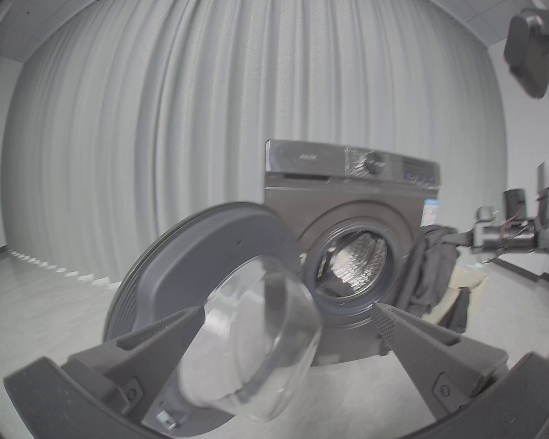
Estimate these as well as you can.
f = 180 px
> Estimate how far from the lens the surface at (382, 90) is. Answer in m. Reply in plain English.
The surface at (382, 90) has a depth from the camera of 0.822 m.
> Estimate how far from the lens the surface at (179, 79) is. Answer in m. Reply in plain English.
The surface at (179, 79) has a depth from the camera of 0.754 m.
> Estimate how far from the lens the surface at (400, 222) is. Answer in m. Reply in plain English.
The surface at (400, 222) has a depth from the camera of 0.481 m.
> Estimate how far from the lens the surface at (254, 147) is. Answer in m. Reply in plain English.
The surface at (254, 147) has a depth from the camera of 0.881 m.
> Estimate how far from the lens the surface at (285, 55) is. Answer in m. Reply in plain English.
The surface at (285, 55) has a depth from the camera of 0.775 m.
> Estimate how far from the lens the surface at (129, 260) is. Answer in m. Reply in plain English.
The surface at (129, 260) has a depth from the camera of 0.929 m.
